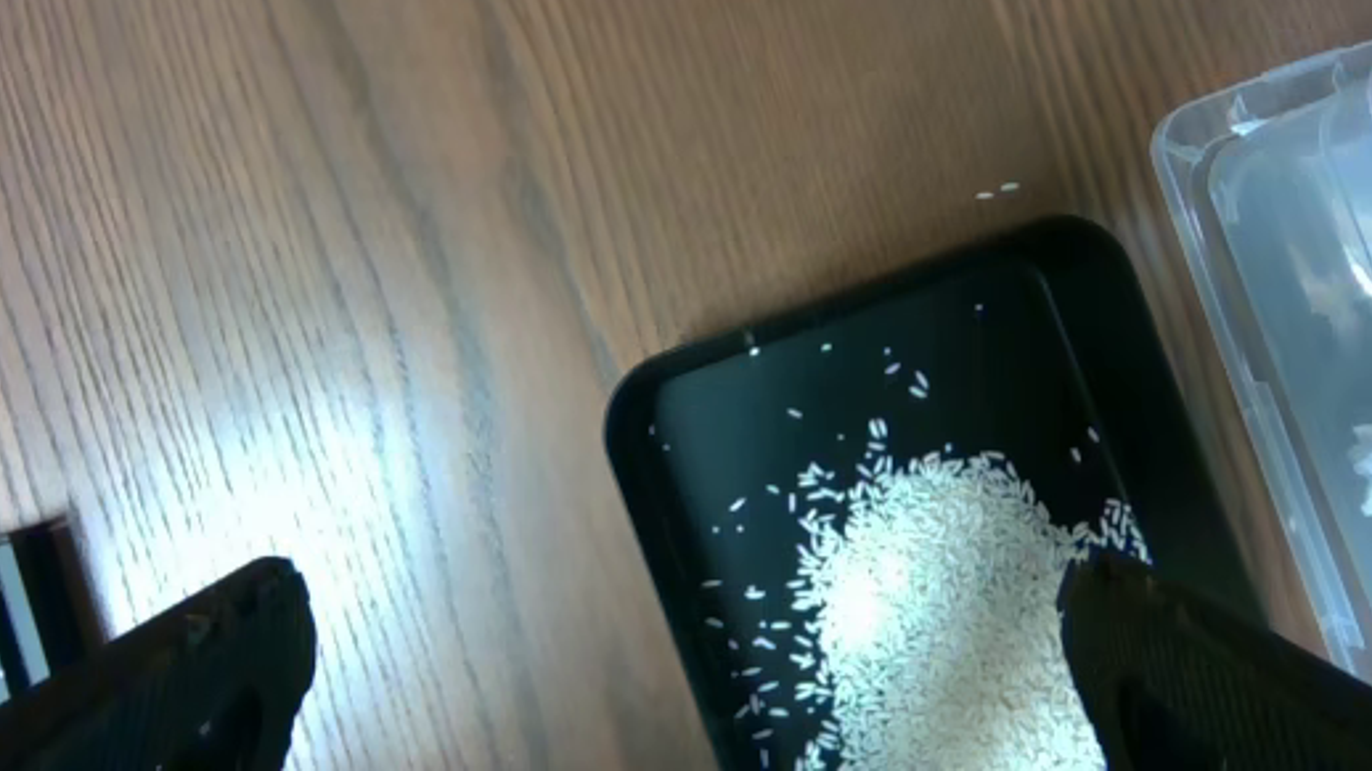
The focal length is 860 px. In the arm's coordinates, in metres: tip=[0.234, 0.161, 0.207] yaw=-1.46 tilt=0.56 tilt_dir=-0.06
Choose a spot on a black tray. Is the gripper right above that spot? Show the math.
Black tray: pixel (1021, 321)
Where the gripper would land: (613, 445)
Offset right in the image: about 0.151 m
Offset up in the image: about 0.048 m
Image right, in the arm's axes = (cos(yaw), sin(yaw)) = (cos(-1.46), sin(-1.46)) = (0.111, -0.994)
Image up, in the arm's axes = (-sin(yaw), cos(yaw)) = (0.994, 0.111)
Move = offset right * image right + offset up * image up = 0.151 * (0.111, -0.994) + 0.048 * (0.994, 0.111) = (0.064, -0.145) m
Goal = tip + move = (0.234, 0.161) + (0.064, -0.145) = (0.298, 0.016) m
Distance to move = sqrt(0.064^2 + (-0.145)^2) = 0.158 m
Lined up (within 0.02 m)? 0.158 >= 0.02, so no
